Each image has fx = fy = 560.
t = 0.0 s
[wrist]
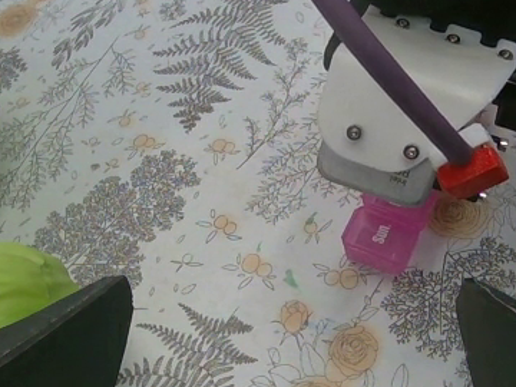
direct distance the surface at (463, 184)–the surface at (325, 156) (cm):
5.2
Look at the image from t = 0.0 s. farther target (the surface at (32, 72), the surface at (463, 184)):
surface at (32, 72)
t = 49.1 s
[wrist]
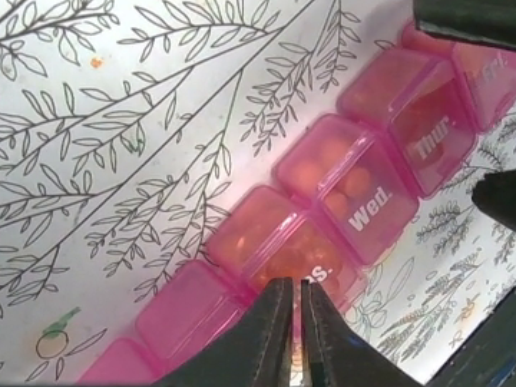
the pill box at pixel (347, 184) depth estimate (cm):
15.3
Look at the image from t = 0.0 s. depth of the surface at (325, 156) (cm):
20.0
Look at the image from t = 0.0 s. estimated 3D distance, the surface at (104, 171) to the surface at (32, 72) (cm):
13.1
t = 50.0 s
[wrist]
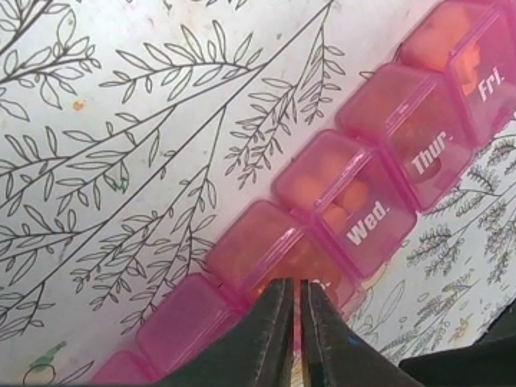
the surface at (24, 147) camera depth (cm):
12.4
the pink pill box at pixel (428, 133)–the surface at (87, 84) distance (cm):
9.1
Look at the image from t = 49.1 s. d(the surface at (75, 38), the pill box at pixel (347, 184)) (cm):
7.6
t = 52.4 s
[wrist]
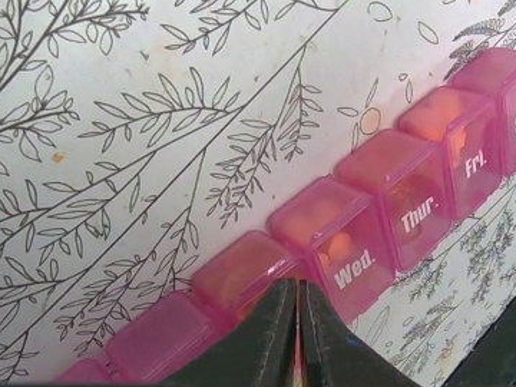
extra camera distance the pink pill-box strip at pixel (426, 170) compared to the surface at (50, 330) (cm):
2.9
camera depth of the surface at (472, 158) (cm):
18.3
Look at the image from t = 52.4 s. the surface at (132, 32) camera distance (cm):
12.7
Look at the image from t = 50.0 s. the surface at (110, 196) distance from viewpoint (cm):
13.9
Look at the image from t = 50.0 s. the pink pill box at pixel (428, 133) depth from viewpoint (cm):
15.8
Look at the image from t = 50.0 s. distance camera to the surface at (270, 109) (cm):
15.5
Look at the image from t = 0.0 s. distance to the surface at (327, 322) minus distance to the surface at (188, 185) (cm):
-6.9
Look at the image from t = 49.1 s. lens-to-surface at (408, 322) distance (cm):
24.0
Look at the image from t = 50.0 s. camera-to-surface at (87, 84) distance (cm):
12.6
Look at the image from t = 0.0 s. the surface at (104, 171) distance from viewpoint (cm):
40.6
